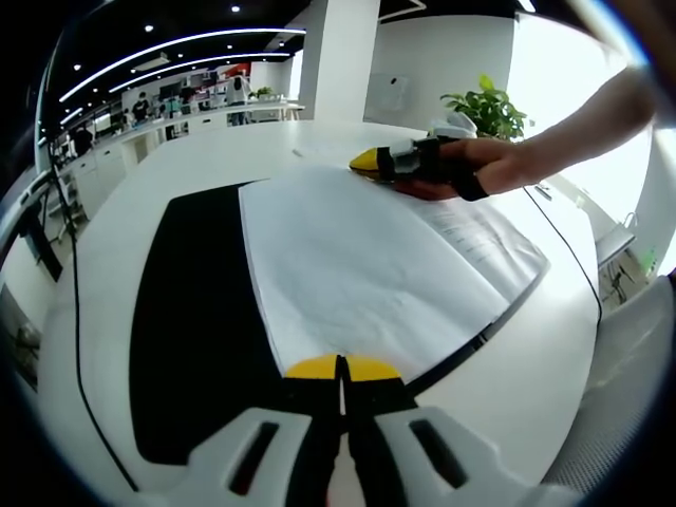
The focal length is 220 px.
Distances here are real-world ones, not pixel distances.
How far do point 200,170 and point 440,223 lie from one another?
0.414 metres

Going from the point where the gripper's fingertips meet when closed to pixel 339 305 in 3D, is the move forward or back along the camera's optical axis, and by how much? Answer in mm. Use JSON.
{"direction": "forward", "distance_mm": 35}

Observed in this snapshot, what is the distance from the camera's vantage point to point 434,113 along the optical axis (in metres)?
2.244

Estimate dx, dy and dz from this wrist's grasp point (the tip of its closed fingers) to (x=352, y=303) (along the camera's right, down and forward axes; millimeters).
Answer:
(4, -24, 37)

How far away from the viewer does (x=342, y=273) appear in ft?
0.572

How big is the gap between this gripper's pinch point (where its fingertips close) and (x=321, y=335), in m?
0.024

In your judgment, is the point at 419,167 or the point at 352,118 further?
the point at 352,118

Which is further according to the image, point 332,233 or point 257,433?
point 332,233

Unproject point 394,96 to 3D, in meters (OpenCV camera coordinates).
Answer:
(0.780, -2.276, 2.586)

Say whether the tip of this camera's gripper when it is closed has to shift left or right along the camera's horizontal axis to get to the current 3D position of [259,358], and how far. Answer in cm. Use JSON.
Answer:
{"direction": "left", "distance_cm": 5.2}

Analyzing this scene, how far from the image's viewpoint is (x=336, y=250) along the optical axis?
19.3cm

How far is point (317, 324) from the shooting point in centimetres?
13.8

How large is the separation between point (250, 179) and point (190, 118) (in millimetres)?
2083

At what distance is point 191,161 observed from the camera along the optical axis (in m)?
0.387

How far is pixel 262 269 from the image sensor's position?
0.170 meters

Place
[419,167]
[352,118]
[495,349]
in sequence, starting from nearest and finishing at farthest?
[495,349] < [419,167] < [352,118]

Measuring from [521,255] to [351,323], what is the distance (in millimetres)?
235

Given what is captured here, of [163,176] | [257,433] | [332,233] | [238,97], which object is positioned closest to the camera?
[257,433]

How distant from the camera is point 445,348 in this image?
0.128m

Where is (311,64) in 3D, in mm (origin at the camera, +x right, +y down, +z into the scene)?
(-373, -2362, 2031)

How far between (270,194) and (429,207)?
204 mm

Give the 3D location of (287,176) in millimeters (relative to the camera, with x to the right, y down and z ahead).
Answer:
(-80, -116, 317)

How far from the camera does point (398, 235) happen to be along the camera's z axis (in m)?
0.216

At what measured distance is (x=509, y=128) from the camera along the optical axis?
509 millimetres

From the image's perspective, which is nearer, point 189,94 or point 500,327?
point 500,327

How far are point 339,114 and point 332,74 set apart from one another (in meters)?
0.578

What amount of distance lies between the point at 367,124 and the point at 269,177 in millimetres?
876
